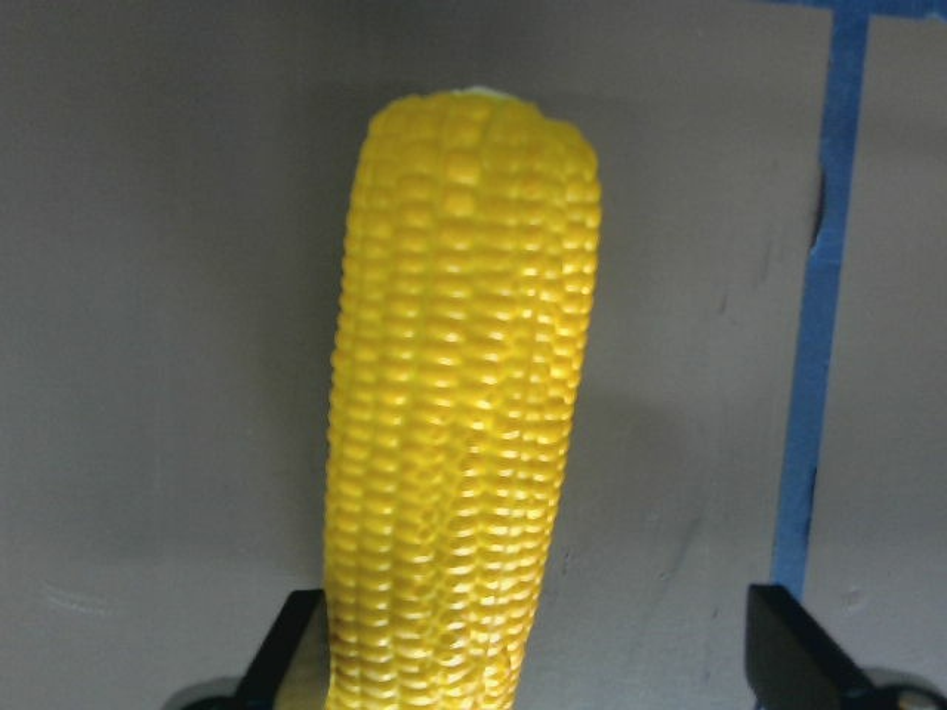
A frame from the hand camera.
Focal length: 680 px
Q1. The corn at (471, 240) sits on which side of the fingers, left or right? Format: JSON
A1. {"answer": "left"}

